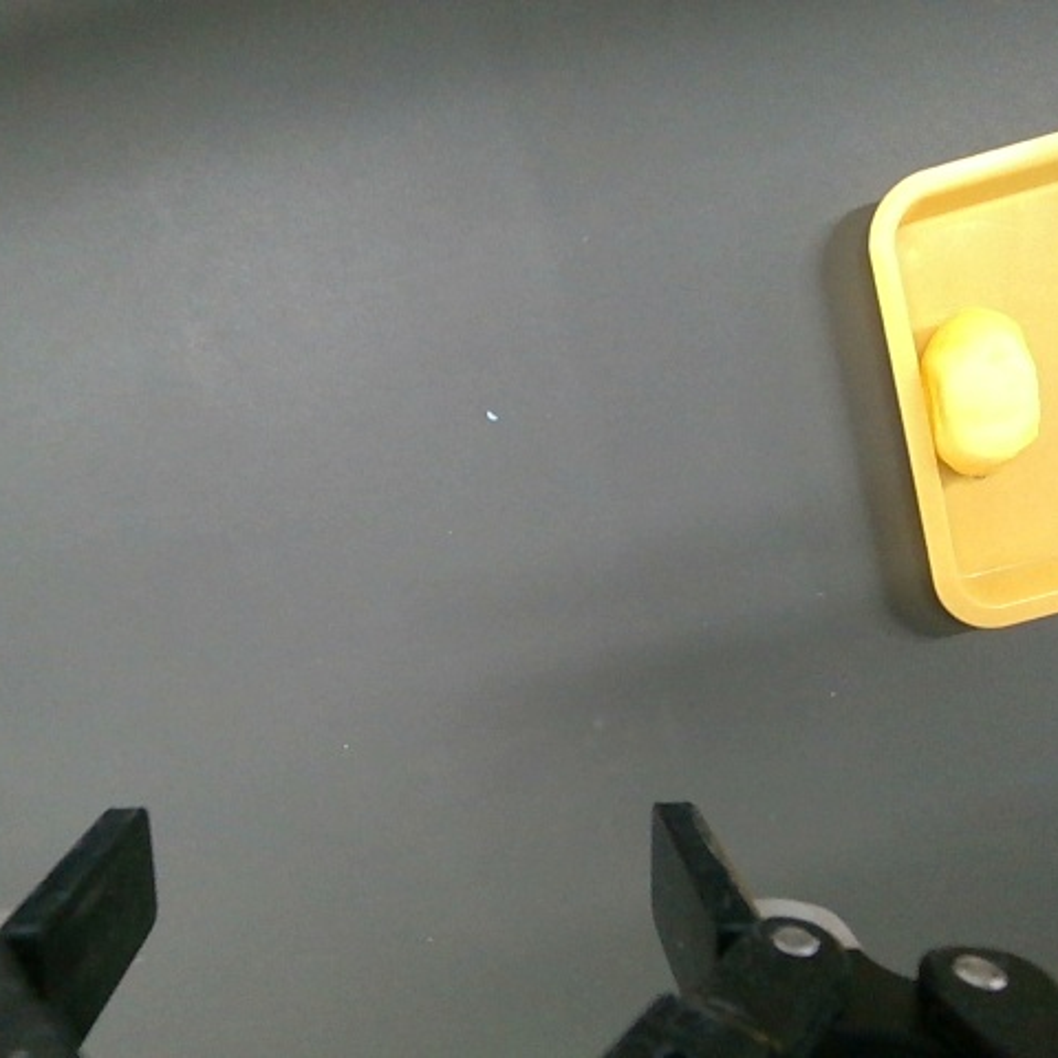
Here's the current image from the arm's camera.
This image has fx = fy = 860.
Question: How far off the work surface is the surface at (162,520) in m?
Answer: 0.000 m

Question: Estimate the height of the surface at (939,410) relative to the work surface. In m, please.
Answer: 0.034 m

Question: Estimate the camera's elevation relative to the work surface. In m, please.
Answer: 0.515 m

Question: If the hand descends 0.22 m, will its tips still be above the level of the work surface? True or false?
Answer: true

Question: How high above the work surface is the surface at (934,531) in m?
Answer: 0.017 m

